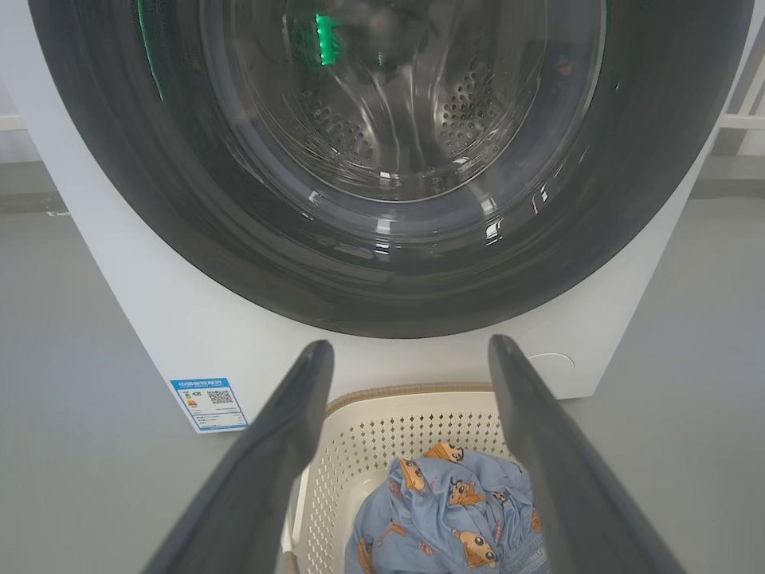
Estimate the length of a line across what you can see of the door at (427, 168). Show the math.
Real size: about 45.5 cm
Edges: (102, 168), (687, 168)
Apparent size = 687 - 102 = 585 px
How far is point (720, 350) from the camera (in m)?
0.703
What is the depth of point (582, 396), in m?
0.606
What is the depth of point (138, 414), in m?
0.576
